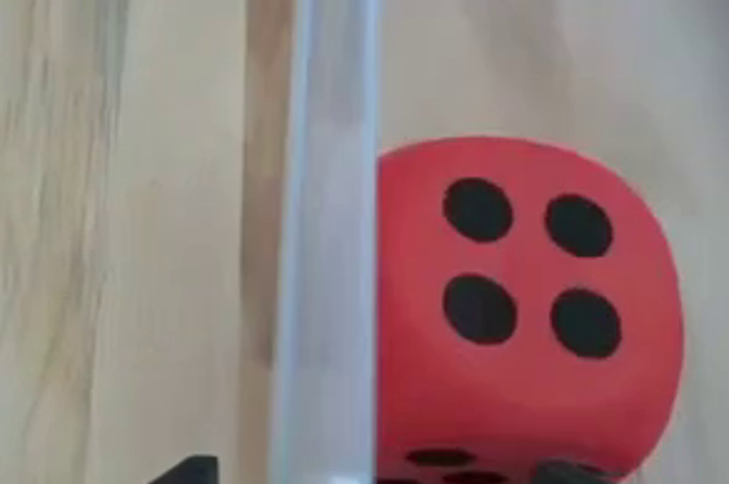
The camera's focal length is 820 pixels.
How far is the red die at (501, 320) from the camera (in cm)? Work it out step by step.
Physical size ≈ 7.0 cm
Endpoints: (378, 320), (682, 320)
Size in pixels = 682 - 378 = 304 px
Depth = focal length * physical size / size in pixels = 820 * 7.0 / 304 = 18.9 cm
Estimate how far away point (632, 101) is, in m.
0.326
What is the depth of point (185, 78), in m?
0.294
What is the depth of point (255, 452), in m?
0.245
